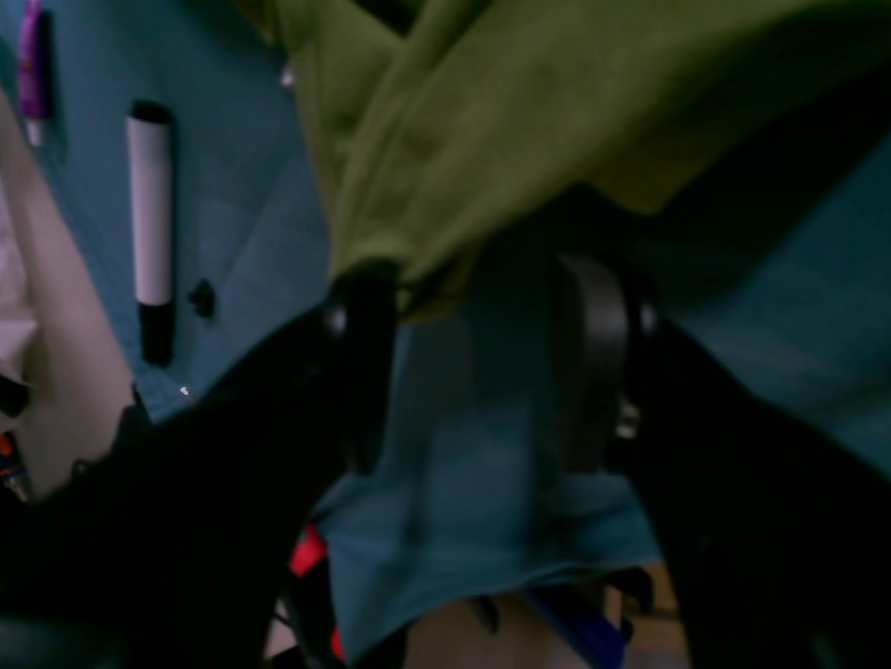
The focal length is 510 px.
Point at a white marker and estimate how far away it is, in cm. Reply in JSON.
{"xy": [151, 122], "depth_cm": 23.5}
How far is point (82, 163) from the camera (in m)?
0.30
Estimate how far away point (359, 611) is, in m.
0.21
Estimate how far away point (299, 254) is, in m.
0.21
